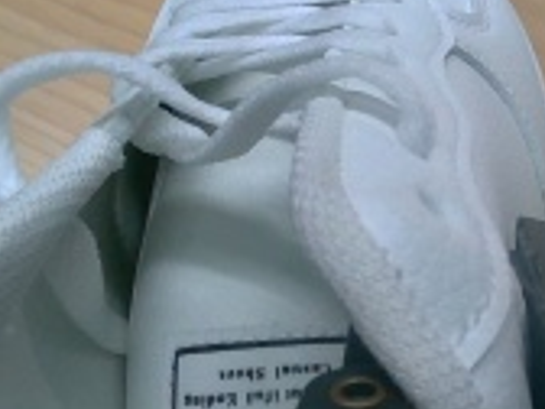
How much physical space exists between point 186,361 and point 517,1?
21.1 centimetres

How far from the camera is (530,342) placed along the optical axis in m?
0.081

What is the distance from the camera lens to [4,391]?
94 millimetres

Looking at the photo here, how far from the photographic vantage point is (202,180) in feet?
0.411

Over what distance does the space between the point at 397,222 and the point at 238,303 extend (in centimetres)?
3.7

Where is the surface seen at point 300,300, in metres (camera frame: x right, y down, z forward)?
(0.005, 0.015, 0.108)

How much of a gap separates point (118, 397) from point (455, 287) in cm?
6.7

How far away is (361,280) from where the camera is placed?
77mm

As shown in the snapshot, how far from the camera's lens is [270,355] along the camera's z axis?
4.15 inches

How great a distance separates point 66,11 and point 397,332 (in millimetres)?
252

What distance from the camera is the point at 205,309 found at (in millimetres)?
113

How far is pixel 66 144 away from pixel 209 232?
0.155 meters

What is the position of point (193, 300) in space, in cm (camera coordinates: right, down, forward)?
(-1.2, 1.5, 11.5)

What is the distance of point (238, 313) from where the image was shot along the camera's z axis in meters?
0.111

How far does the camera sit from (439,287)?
0.078m

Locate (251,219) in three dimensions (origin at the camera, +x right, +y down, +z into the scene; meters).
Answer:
(-0.003, 0.002, 0.117)

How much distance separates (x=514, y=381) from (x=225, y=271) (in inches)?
2.09

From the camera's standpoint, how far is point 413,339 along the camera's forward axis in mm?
73
